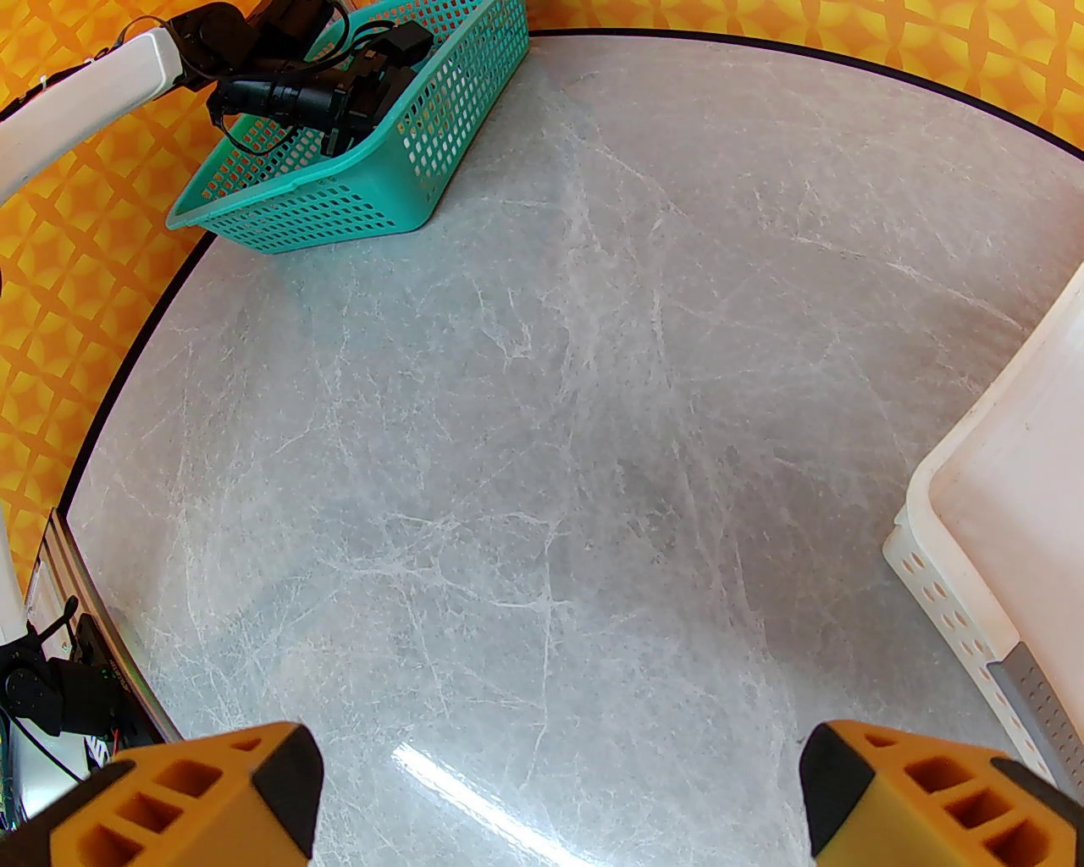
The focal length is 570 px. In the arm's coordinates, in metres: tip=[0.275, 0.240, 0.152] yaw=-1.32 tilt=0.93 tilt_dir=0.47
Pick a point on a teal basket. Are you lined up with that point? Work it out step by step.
Teal basket: at (325, 206)
Spot straight below the gripper: (657, 719)
Offset right in the image ≈ -0.190 m
Offset up in the image ≈ 0.312 m
Image right, in the arm's axes = (cos(yaw), sin(yaw)) = (cos(-1.32), sin(-1.32)) = (0.248, -0.969)
Image up, in the arm's axes = (-sin(yaw), cos(yaw)) = (0.969, 0.248)
Move = offset right * image right + offset up * image up = -0.190 * (0.248, -0.969) + 0.312 * (0.969, 0.248) = (0.255, 0.261) m
Goal = tip + move = (0.275, 0.240) + (0.255, 0.261) = (0.530, 0.501) m
Distance to move = sqrt(0.255^2 + 0.261^2) = 0.365 m
Lined up (within 0.02 m)? 0.365 >= 0.02, so no
